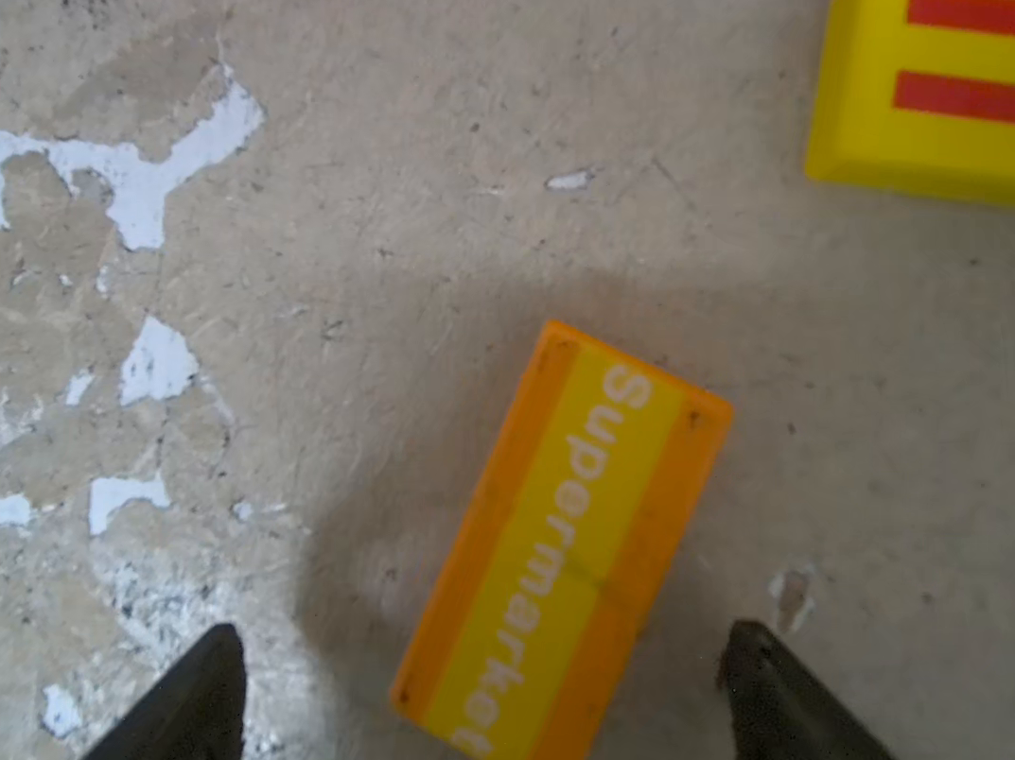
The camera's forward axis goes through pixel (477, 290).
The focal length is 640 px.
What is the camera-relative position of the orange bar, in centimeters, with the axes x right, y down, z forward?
(1.1, 3.5, 9.1)
